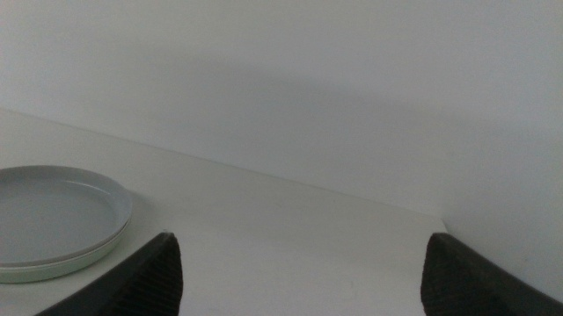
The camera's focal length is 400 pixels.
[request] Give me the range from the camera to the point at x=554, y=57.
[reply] Maybe 54.8 cm.
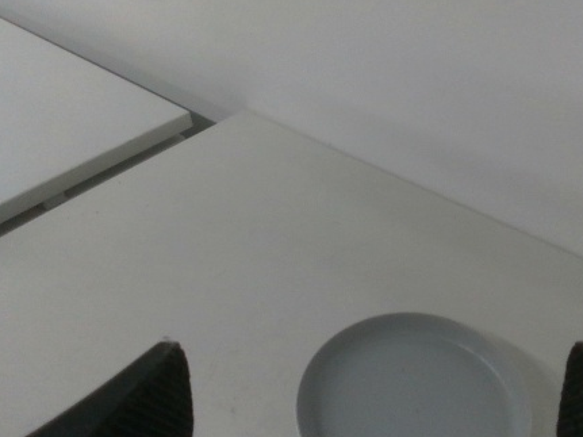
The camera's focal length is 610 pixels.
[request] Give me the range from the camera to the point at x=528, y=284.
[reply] Maybe 59.9 cm.
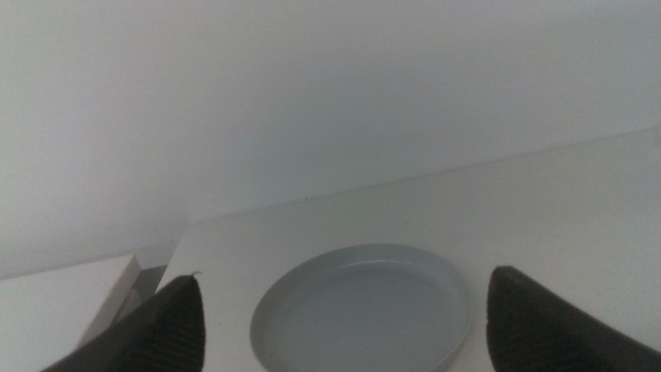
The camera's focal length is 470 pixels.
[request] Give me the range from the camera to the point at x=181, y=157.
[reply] Maybe 62.2 cm.
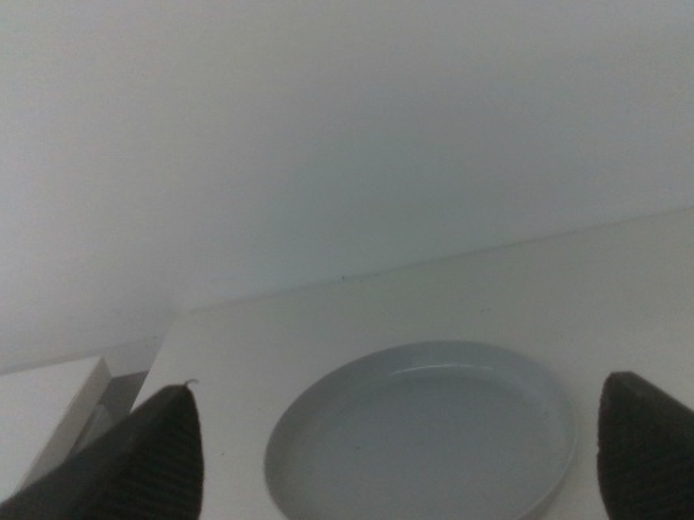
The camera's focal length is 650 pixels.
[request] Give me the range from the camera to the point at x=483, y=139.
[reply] Maybe 60.5 cm.
